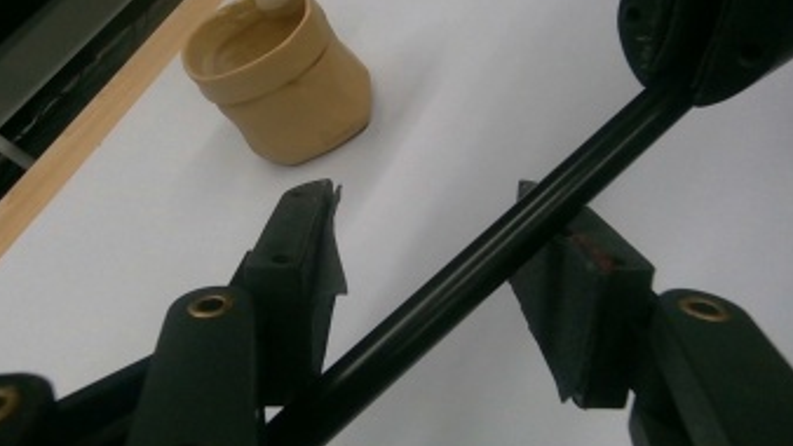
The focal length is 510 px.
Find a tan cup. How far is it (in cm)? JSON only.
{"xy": [273, 69], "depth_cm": 24.7}
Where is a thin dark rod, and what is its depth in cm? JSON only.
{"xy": [362, 374], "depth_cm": 7.3}
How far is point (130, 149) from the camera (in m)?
0.377
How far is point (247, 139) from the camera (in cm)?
28.9
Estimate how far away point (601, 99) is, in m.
0.257
